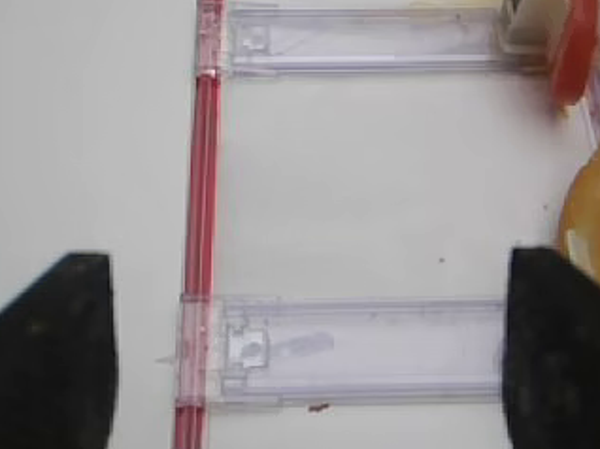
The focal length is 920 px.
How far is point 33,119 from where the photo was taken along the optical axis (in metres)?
0.38

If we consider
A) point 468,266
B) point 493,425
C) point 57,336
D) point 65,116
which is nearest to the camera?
point 57,336

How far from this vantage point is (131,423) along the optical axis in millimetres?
331

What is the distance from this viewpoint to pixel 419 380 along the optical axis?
33.7 centimetres

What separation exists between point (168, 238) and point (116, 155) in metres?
0.04

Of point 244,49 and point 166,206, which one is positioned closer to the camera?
point 166,206

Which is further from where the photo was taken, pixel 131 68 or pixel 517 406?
pixel 131 68

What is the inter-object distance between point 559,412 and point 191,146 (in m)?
0.29

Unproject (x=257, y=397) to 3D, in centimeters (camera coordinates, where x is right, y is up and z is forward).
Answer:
(-1.5, -5.9, 33.4)

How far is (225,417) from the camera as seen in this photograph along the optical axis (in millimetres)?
332

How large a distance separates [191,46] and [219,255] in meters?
0.10

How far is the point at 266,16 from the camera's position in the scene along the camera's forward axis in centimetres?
40.7

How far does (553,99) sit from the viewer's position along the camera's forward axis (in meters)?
0.39

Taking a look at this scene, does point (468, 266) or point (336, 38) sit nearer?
point (468, 266)

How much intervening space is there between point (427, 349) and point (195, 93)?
0.470 ft

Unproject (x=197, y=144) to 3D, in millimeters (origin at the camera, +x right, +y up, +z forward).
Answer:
(-42, 33, 378)

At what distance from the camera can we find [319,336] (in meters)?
0.34

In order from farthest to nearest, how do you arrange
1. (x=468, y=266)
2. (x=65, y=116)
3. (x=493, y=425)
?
1. (x=65, y=116)
2. (x=468, y=266)
3. (x=493, y=425)

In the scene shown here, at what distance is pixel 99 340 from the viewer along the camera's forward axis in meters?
0.11

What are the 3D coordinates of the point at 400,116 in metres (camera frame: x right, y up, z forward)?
(0.042, 0.045, 0.385)

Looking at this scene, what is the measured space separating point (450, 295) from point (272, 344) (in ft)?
0.22

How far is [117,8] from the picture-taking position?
41.0 cm

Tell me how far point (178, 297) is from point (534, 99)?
0.556ft
